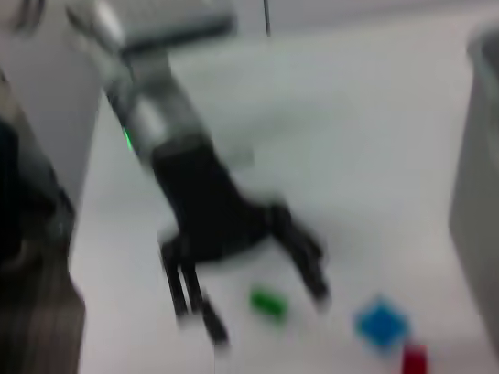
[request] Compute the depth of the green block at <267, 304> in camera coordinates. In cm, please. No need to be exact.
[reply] 45 centimeters
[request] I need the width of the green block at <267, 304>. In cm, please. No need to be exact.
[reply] 2 centimeters
